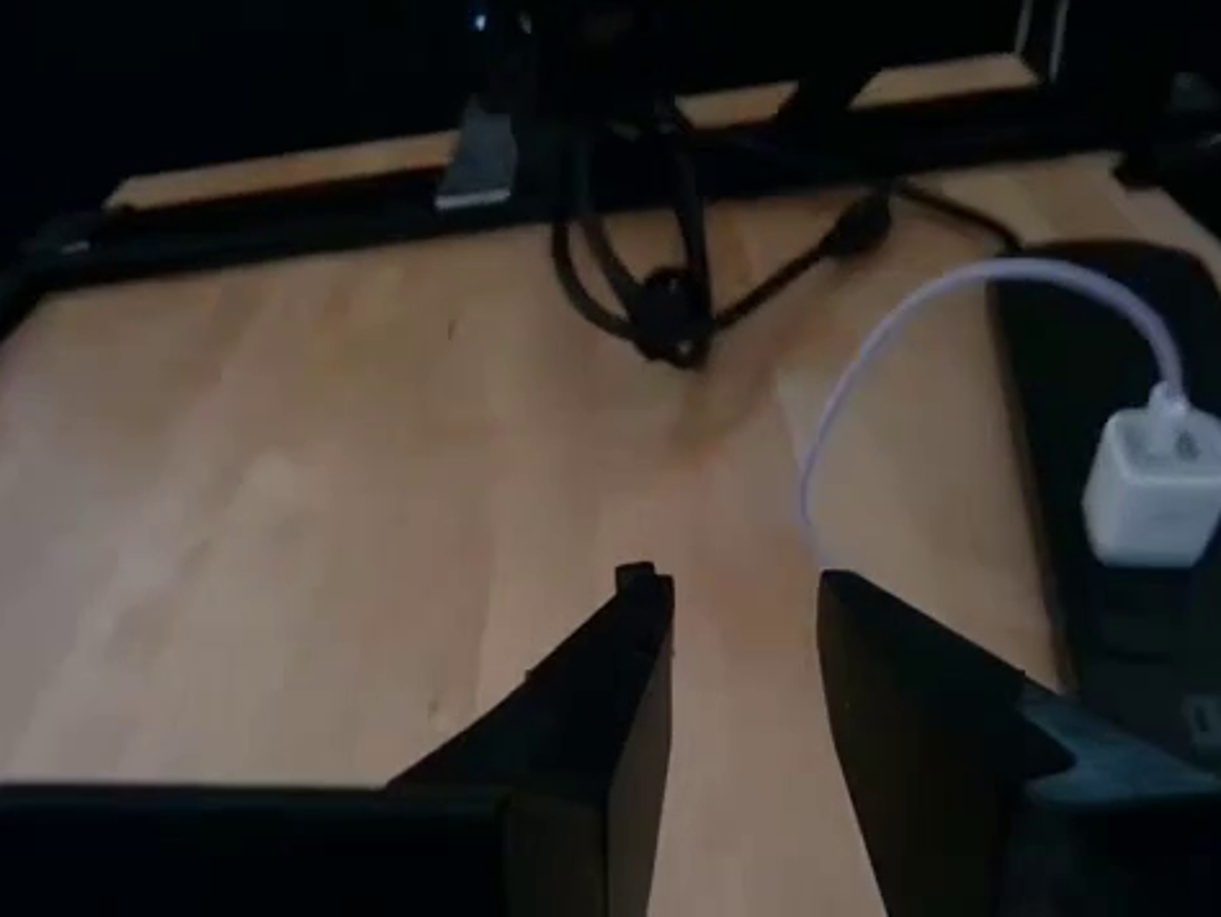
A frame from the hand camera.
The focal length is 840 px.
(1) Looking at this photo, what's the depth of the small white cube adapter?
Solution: 26.0 cm
